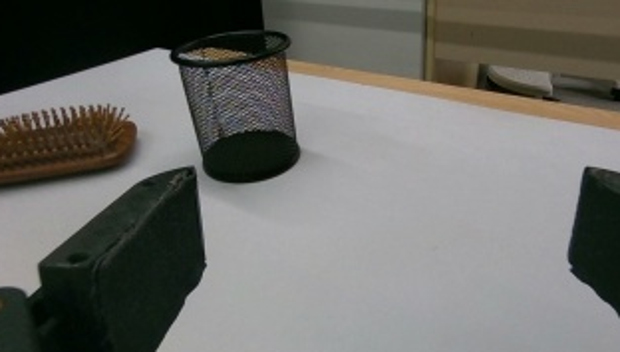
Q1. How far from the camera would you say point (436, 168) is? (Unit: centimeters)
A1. Roughly 33.6cm.

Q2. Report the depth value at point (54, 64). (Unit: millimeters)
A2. Roughly 1361mm.

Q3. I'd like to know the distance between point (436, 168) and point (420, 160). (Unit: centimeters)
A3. Roughly 1.7cm.

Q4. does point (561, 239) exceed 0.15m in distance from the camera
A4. Yes.

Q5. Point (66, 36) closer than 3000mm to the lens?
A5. Yes.

